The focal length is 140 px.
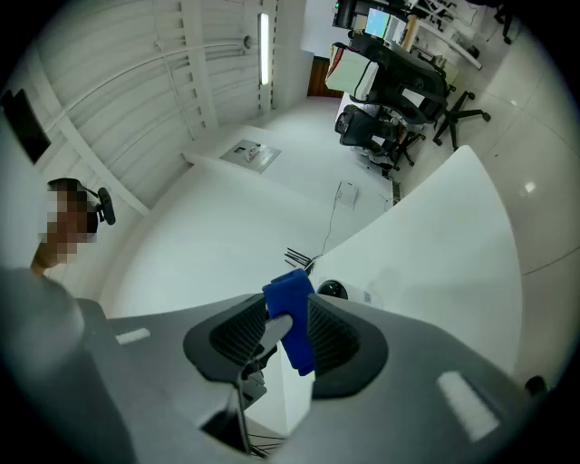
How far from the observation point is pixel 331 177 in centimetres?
141.3

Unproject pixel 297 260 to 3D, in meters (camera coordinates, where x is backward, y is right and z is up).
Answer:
(-0.994, 0.075, -0.238)

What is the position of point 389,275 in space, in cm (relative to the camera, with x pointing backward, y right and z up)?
(-21.8, 19.2, -8.9)

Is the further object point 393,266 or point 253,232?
point 253,232

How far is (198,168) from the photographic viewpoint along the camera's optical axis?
161.0 cm

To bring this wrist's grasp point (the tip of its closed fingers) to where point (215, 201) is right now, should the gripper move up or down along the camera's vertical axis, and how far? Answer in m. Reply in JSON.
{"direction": "up", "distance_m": 0.347}

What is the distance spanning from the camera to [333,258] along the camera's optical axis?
0.606 metres

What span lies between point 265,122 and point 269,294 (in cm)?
297.2

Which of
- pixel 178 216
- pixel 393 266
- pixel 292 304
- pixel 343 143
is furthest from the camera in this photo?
pixel 343 143

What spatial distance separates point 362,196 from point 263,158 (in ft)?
3.810

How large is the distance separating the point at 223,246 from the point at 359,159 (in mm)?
2274

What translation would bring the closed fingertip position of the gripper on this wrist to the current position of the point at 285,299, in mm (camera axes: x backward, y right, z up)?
(-85, 3, -54)

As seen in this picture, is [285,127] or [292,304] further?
[285,127]

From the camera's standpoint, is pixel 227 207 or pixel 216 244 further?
pixel 227 207

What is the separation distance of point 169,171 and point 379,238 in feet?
7.758

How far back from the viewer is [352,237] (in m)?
0.505

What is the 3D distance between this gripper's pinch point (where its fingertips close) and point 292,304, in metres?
0.105

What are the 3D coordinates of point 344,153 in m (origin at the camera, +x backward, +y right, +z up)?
(-1.905, 0.894, 1.165)

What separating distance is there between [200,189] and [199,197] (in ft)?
0.364

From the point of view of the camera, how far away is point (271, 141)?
160.7cm

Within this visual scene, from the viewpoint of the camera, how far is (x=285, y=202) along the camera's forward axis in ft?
4.697

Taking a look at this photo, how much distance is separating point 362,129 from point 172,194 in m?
2.439

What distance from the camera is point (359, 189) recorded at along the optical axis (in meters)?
1.370

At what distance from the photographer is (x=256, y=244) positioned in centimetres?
125.5

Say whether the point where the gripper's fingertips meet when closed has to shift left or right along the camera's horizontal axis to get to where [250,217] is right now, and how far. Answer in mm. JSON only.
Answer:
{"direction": "left", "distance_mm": 366}

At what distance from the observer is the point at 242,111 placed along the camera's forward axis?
213.3 cm

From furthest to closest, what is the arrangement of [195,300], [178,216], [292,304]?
[178,216], [195,300], [292,304]
